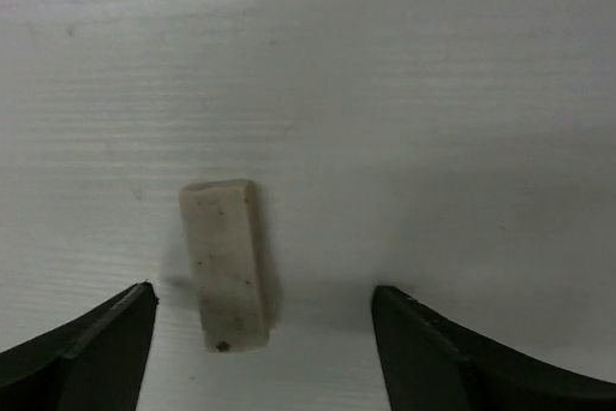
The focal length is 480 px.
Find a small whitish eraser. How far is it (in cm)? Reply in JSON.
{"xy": [221, 221], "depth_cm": 14.1}
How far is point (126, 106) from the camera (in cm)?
14.1
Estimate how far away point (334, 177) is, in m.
0.140
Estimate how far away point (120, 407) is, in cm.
11.9
